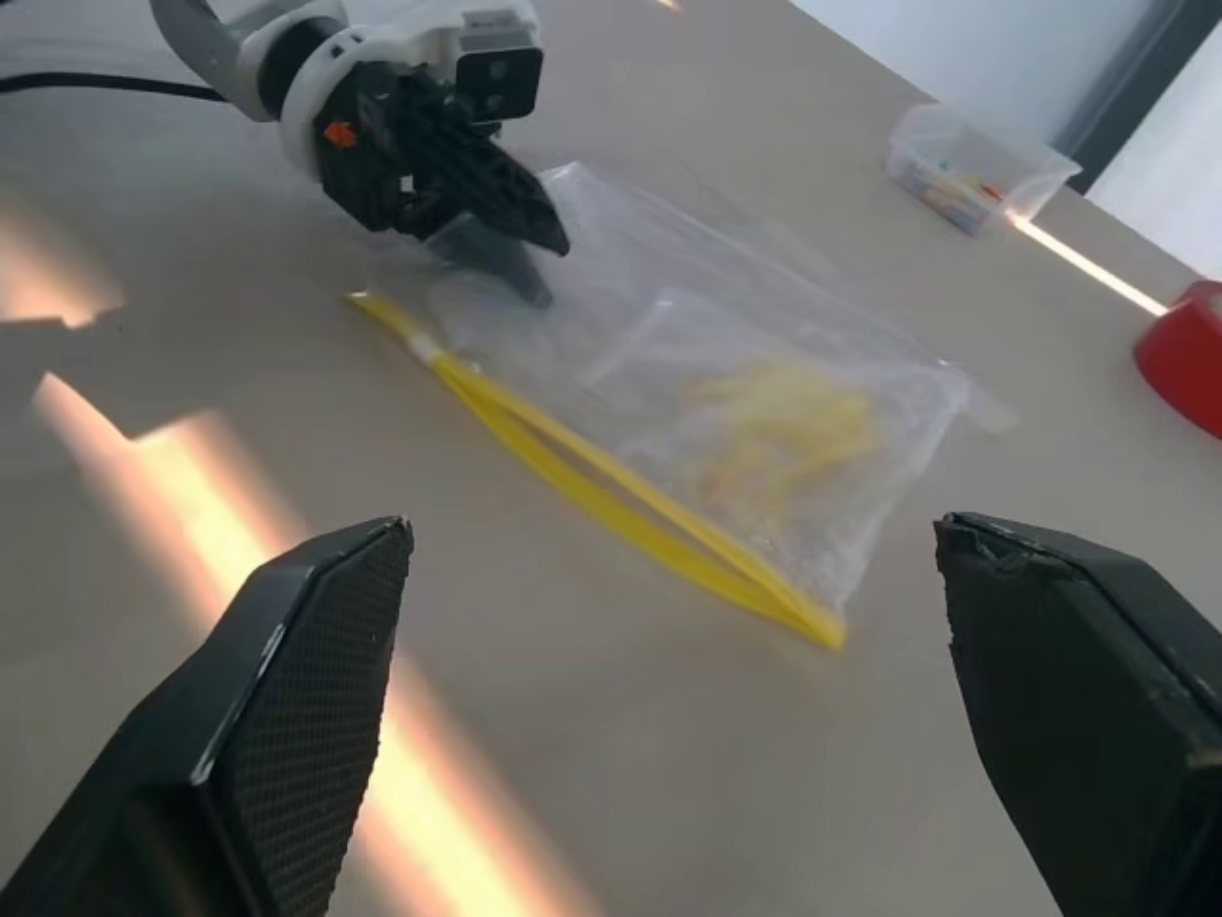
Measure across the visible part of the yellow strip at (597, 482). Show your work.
Actual size ≈ 17.4 cm
Opposite edges: (422, 360), (836, 648)
Size in pixels = √((836 − 422)² + (648 − 360)²) = 504 px
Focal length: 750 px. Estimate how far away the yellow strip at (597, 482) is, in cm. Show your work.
Depth = focal length × actual size / size in pixels = 750 × 17.4 / 504 = 25.9 cm
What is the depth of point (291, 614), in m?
0.07
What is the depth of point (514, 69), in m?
0.30
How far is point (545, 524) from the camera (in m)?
0.24
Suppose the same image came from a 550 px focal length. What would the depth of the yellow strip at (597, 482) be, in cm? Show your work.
Depth = focal length × actual size / size in pixels = 550 × 17.4 / 504 = 19.0 cm
